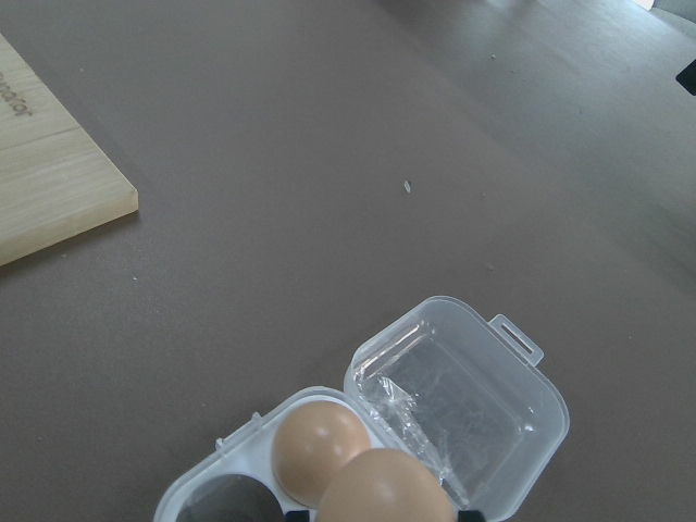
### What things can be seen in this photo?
There are brown eggs, an open plastic egg case with a clear lid, and a wooden board on a dark table.

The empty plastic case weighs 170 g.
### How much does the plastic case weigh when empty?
The plastic case weighs 170 g when empty.

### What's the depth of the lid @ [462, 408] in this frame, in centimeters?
28.9

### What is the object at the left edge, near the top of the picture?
A wooden board

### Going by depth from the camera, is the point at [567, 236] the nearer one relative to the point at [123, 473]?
No.

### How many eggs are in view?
There are two eggs in view.

